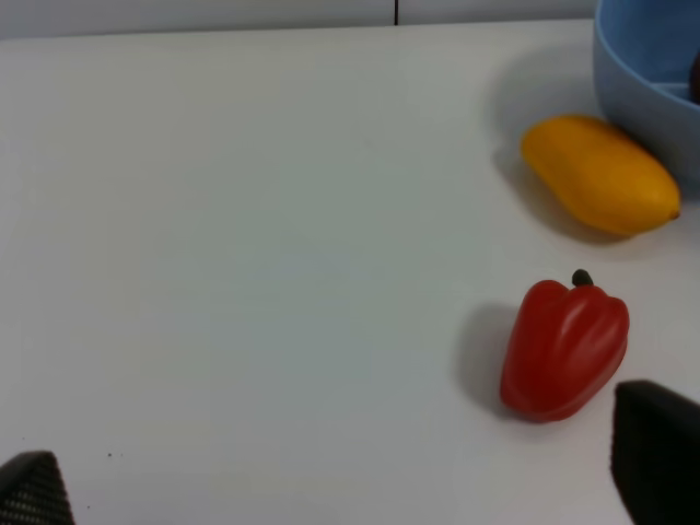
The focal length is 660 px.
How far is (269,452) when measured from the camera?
326mm

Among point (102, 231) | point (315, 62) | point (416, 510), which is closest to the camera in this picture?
point (416, 510)

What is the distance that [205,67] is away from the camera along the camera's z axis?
0.540 m

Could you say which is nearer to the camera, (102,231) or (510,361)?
(510,361)

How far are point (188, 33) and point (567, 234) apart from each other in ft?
1.214

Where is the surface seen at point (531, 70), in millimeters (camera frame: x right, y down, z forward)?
(141, -158, 539)

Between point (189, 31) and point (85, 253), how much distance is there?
0.890ft

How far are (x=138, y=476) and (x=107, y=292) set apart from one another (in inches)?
4.63

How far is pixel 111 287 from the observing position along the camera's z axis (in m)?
0.390

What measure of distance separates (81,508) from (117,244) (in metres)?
0.165

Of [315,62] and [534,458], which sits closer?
[534,458]

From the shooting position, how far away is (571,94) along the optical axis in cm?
51.9

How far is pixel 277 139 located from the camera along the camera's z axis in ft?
1.577

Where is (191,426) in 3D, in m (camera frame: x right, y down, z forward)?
(-0.082, 0.080, 0.334)

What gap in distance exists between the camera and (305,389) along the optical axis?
0.348m

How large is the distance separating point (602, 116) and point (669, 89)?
5.7cm

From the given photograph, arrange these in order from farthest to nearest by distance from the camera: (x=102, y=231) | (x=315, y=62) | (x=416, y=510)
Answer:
(x=315, y=62)
(x=102, y=231)
(x=416, y=510)

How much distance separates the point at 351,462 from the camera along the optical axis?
1.061ft

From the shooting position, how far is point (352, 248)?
413 millimetres

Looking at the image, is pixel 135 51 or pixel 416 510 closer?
pixel 416 510

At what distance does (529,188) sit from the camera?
1.476 feet

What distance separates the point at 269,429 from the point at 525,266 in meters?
0.183

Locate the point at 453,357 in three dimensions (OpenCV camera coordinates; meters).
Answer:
(0.053, 0.049, 0.363)
